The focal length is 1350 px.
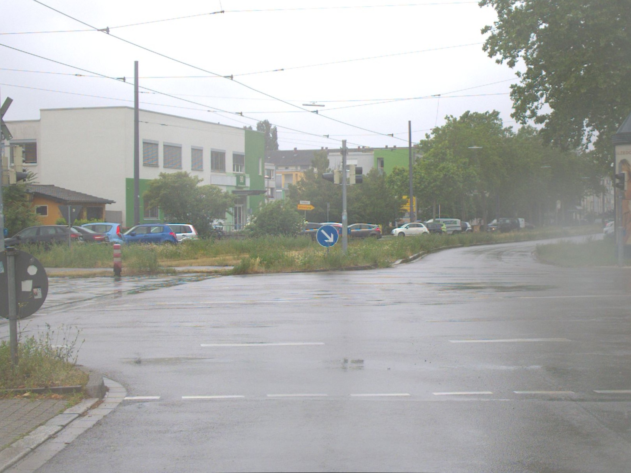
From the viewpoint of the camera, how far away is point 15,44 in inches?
370

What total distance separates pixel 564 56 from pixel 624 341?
38.0 metres

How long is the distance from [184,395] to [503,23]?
45.5 m

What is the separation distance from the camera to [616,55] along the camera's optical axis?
5169 centimetres

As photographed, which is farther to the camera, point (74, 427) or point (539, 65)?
point (539, 65)

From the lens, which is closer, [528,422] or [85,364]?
[528,422]

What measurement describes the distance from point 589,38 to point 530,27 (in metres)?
2.23

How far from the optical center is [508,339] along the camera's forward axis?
1608 cm

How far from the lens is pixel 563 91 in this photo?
2260 inches

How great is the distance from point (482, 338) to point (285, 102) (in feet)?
66.9

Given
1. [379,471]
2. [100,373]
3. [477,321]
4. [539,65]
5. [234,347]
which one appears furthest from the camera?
[539,65]

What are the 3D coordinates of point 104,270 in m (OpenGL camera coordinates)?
(-5.56, -0.89, -35.69)

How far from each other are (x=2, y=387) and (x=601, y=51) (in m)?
41.0

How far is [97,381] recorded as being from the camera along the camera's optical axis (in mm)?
11292

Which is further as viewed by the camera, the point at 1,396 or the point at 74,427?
the point at 1,396

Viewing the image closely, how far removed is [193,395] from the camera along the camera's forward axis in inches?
446

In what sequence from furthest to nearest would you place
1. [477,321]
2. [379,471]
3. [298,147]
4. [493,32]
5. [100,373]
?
[493,32] → [298,147] → [477,321] → [100,373] → [379,471]

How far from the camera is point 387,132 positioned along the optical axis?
3595cm

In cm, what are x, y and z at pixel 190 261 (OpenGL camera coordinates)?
(-397, -79, -4280)

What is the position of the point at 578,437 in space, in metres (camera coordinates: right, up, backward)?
(1.80, -1.37, -9.25)

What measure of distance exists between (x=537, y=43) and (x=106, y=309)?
3250cm

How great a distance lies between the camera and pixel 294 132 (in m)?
36.0

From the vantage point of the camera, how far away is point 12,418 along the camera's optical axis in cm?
1000
